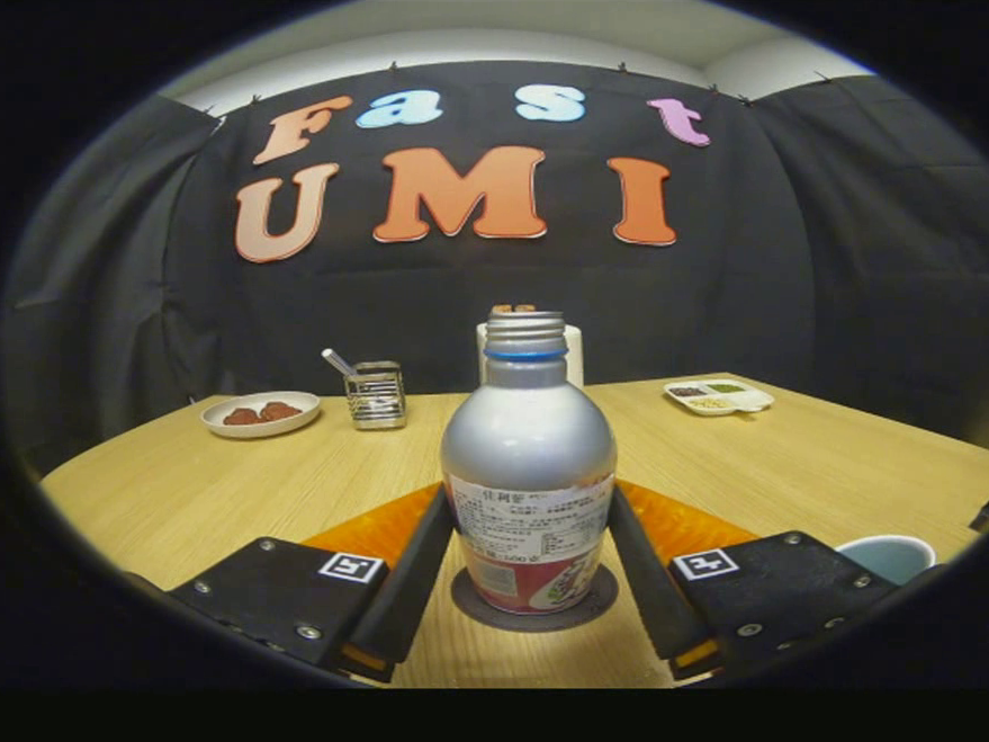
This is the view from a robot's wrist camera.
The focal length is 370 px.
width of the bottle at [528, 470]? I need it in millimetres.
approximately 56 mm
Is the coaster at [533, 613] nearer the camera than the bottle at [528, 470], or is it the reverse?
the bottle
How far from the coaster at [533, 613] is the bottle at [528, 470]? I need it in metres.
approximately 0.094 m
